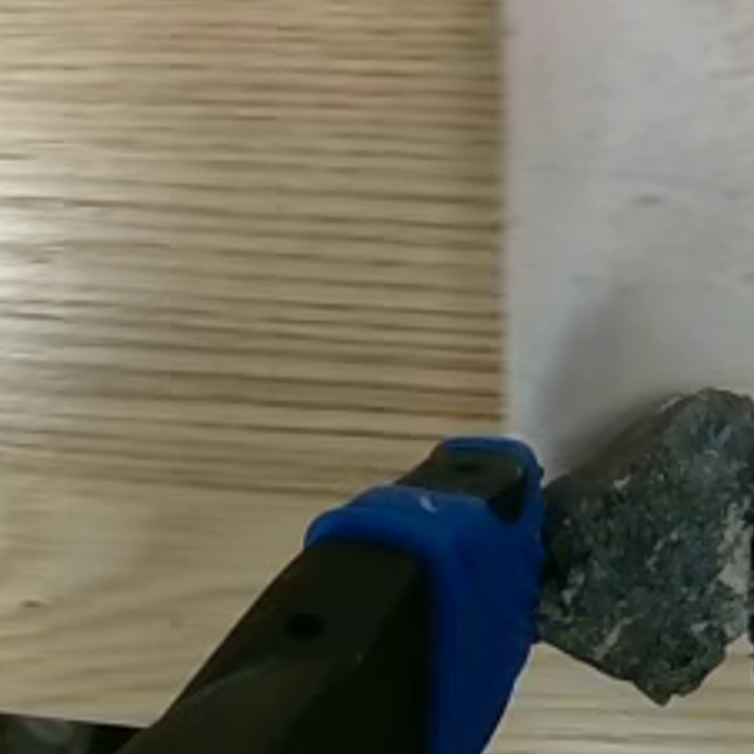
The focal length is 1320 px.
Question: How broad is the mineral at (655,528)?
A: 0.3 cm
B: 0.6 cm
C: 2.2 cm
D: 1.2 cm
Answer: C: 2.2 cm

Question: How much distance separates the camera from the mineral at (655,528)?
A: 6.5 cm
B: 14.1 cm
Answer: B: 14.1 cm

